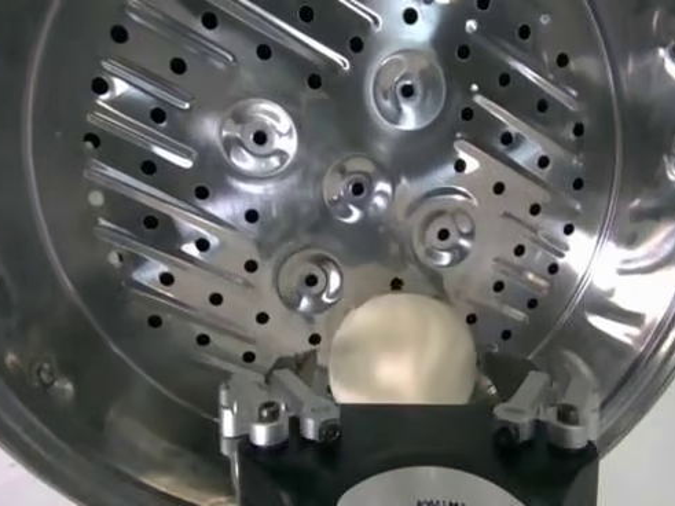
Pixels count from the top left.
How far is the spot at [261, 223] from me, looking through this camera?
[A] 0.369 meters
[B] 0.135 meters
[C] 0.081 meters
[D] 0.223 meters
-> [D] 0.223 meters
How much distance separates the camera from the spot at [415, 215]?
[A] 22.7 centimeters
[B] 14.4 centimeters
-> [A] 22.7 centimeters
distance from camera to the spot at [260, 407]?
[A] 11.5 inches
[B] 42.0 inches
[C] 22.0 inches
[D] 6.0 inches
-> [D] 6.0 inches
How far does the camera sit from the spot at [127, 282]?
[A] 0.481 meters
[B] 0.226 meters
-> [B] 0.226 meters
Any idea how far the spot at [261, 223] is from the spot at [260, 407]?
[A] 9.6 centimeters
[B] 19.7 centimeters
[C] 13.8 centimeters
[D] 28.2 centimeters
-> [A] 9.6 centimeters
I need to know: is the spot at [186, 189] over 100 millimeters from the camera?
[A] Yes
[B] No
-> [A] Yes
